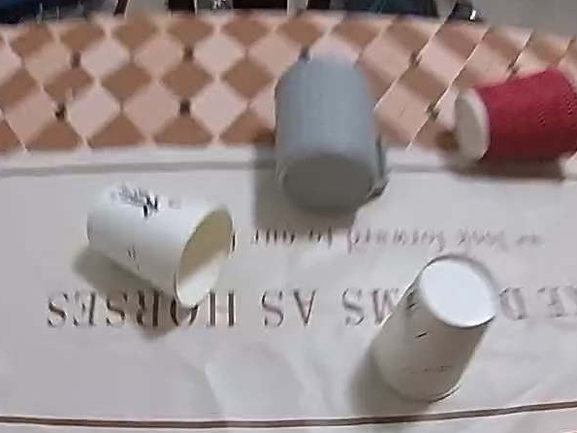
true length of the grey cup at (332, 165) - 122 mm
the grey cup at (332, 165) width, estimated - 78 mm
